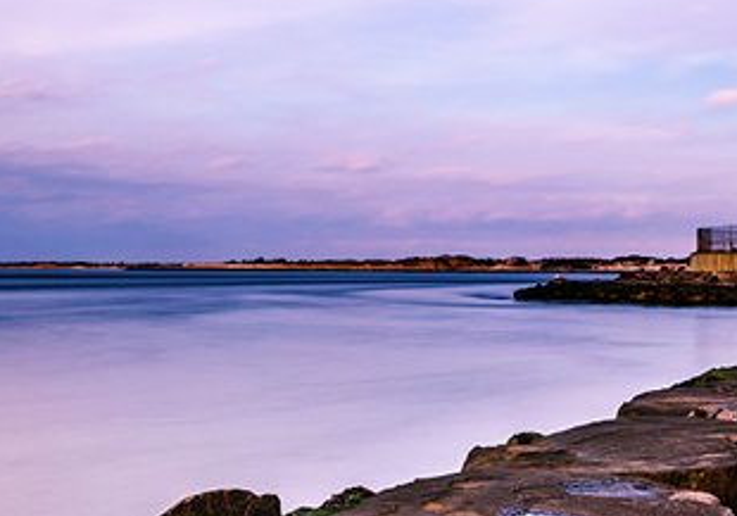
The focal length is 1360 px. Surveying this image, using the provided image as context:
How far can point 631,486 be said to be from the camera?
457 cm

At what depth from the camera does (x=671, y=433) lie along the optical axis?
18.8 feet

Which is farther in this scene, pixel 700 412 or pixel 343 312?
pixel 343 312

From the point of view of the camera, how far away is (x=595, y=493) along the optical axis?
4422mm

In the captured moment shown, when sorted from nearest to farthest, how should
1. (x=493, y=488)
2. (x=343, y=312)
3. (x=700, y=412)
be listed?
(x=493, y=488) → (x=700, y=412) → (x=343, y=312)

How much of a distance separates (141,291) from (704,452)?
5772 cm

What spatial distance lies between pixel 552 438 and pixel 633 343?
18788 mm

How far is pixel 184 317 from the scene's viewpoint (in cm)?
3598

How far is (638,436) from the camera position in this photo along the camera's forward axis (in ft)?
18.8

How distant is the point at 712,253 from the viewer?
39.1m

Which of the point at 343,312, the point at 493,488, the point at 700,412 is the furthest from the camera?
the point at 343,312

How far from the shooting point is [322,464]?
11.2 metres

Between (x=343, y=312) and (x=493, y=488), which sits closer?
(x=493, y=488)

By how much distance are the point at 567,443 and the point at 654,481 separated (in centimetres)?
108

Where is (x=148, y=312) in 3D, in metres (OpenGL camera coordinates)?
(-6.14, -1.55, -38.76)

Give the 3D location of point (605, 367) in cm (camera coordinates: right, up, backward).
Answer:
(349, -162, -1975)

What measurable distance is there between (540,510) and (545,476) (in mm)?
658

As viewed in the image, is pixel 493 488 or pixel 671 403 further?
pixel 671 403

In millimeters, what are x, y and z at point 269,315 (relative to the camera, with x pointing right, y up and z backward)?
(-2609, -1537, -36577)

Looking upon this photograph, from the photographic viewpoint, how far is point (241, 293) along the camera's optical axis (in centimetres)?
5602

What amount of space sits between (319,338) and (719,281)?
48.9 feet

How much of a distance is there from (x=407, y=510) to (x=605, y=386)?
13.2 m

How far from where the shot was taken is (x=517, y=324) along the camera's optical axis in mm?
31388
